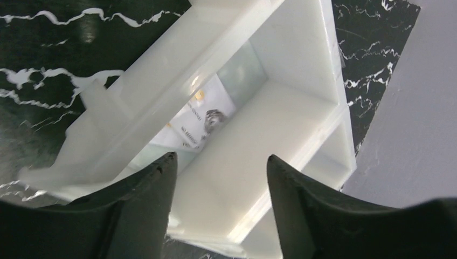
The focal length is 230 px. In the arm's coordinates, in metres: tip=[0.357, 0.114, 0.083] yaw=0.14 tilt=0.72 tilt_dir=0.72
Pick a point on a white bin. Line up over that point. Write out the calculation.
White bin: pixel (302, 80)
Where the gripper would land: (177, 124)
Error right in the picture ≈ 0.087 m
Error up in the picture ≈ 0.034 m
Picture right, in the arm's axes = (cos(yaw), sin(yaw)) = (cos(0.14), sin(0.14)) = (0.990, 0.140)
Picture up, in the arm's axes = (-sin(yaw), cos(yaw)) = (-0.140, 0.990)
Move = error right × picture right + error up × picture up = 0.087 × (0.990, 0.140) + 0.034 × (-0.140, 0.990) = (0.081, 0.046) m
Target = tip + move = (0.357, 0.114) + (0.081, 0.046) = (0.438, 0.160) m
Length of the move = √(0.081² + 0.046²) = 0.093 m
Lined up already (within 0.02 m)? 0.093 ≥ 0.02, so no
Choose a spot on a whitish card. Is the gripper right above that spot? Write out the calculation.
Whitish card: pixel (202, 121)
Where the gripper would land: (177, 124)
Error right in the picture ≈ 0.023 m
Error up in the picture ≈ -0.004 m
Picture right, in the arm's axes = (cos(yaw), sin(yaw)) = (cos(0.14), sin(0.14)) = (0.990, 0.140)
Picture up, in the arm's axes = (-sin(yaw), cos(yaw)) = (-0.140, 0.990)
Move = error right × picture right + error up × picture up = 0.023 × (0.990, 0.140) + (-0.004) × (-0.140, 0.990) = (0.023, -0.001) m
Target = tip + move = (0.357, 0.114) + (0.023, -0.001) = (0.380, 0.113) m
Length of the move = √(0.023² + (-0.001)²) = 0.023 m
Lined up (within 0.02 m)? 0.023 ≥ 0.02, so no
